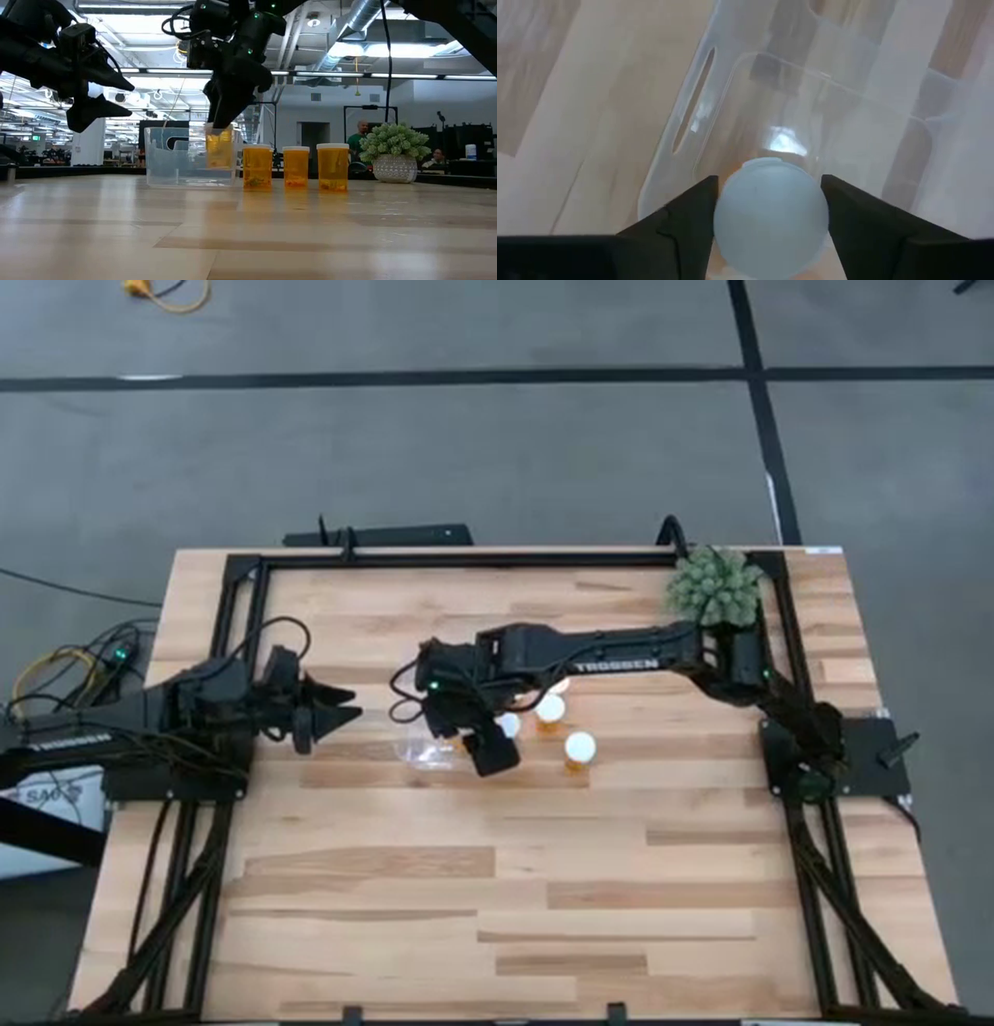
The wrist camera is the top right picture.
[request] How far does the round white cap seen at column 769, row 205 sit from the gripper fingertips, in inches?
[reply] Approximately 0.7 inches.
